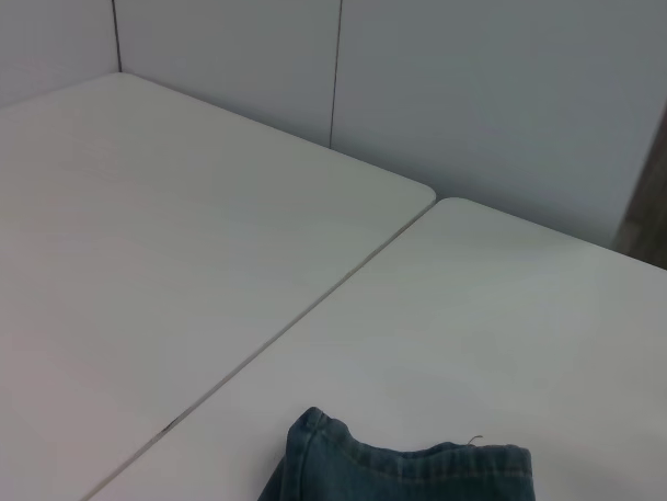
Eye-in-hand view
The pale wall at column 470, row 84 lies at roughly 79.2 cm from the camera.
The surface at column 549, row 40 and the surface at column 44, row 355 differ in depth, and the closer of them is the surface at column 44, row 355.
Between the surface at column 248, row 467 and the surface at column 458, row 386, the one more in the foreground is the surface at column 248, row 467.
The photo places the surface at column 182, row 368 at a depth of 56.3 cm.
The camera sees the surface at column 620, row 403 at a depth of 56.8 cm.
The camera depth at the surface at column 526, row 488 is 45.3 cm.
